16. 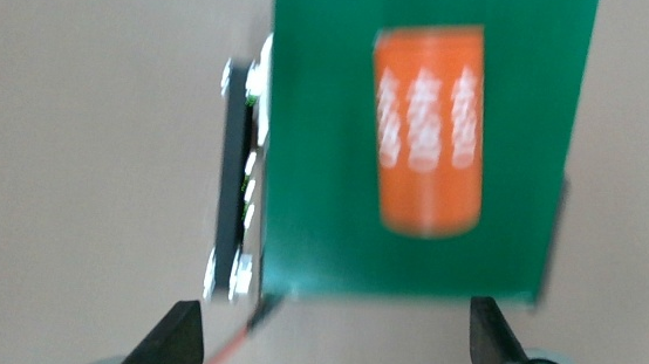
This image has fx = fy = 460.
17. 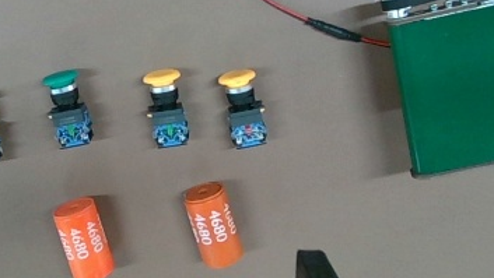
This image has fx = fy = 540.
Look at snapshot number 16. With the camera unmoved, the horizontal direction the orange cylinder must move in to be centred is left.
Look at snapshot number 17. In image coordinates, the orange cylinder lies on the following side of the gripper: left.
